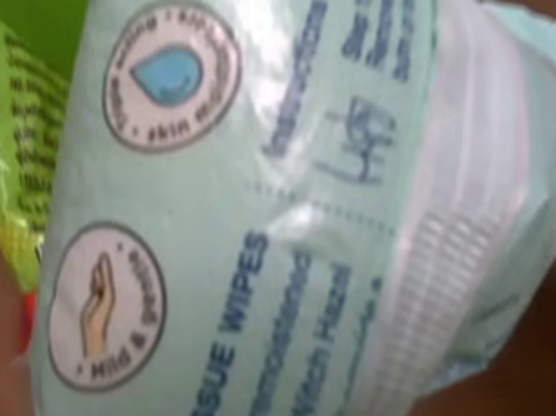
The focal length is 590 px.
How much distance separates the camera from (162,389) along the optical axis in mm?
57

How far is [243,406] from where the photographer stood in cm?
5.8

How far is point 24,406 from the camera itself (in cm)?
49.3

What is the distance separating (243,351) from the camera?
0.06 metres

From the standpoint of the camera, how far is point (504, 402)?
0.88 metres

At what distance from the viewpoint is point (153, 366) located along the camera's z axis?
0.06 m

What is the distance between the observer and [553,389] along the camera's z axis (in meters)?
0.96

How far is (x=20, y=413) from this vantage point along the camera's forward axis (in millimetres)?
489
